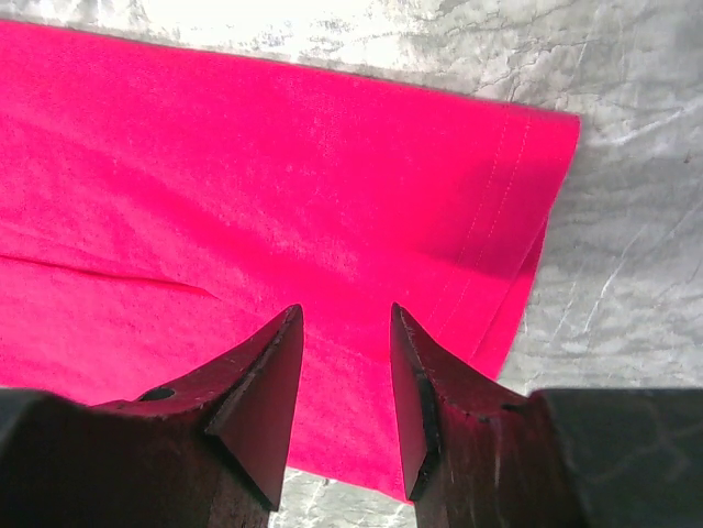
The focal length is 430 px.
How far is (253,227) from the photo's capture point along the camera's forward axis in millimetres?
184

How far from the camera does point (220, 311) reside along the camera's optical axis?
0.696ft

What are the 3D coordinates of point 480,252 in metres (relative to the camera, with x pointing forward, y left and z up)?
(0.163, -0.045, 0.003)

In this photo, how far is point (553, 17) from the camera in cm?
13.1

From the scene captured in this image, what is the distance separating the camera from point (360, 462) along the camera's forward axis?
0.242 m

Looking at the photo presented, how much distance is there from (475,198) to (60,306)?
23.3 cm

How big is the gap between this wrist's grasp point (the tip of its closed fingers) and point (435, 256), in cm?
4.5

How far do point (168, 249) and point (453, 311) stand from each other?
0.132m

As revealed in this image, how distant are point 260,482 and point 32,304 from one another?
23.3cm

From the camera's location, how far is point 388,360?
0.193 m

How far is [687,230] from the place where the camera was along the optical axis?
15.1 centimetres

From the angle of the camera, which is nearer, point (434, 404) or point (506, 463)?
point (506, 463)

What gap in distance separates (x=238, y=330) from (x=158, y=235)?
59mm

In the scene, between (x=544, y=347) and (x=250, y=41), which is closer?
(x=250, y=41)

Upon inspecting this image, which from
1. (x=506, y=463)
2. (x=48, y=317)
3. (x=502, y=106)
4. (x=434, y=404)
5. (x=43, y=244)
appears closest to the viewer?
(x=506, y=463)

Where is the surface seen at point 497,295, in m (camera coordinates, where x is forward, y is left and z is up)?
(0.171, -0.054, -0.013)

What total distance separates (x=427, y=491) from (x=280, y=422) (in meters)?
0.055

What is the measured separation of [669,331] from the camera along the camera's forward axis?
0.558 ft

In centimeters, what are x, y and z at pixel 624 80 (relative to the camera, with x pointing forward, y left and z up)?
(13.4, -8.3, 5.7)

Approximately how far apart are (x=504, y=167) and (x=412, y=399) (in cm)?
9.1

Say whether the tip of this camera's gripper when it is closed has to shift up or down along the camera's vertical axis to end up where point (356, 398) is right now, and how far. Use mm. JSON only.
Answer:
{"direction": "down", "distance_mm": 52}

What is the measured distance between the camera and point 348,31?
0.478ft

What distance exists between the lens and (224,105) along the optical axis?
16.0 cm

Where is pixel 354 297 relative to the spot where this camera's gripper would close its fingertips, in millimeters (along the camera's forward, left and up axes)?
(40, -3, 3)

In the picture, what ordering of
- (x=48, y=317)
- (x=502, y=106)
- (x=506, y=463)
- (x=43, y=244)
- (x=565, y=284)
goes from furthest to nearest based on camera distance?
(x=48, y=317)
(x=43, y=244)
(x=565, y=284)
(x=502, y=106)
(x=506, y=463)

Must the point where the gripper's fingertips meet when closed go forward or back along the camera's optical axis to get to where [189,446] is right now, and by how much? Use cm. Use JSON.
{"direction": "back", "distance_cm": 9.5}

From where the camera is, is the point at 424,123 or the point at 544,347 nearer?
the point at 424,123
